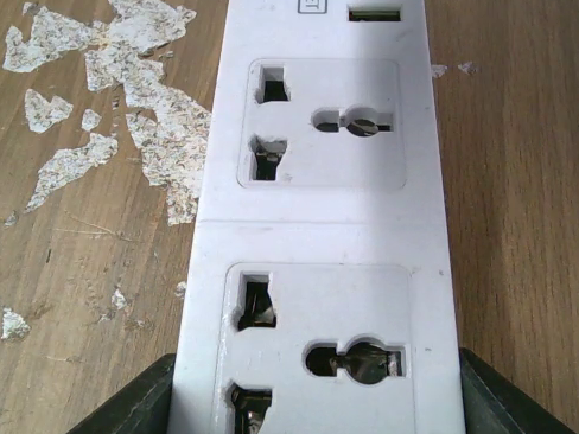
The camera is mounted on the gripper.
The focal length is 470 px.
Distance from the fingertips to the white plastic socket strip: 0.019 meters.
